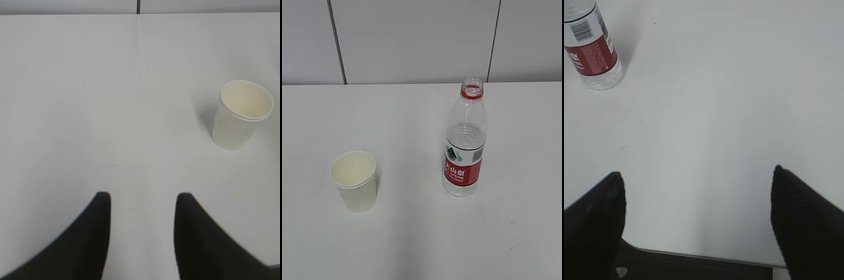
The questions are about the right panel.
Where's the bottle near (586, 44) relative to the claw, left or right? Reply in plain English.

Confirmed: left.

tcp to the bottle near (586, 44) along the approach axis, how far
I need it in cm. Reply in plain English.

Roughly 27.9 cm.

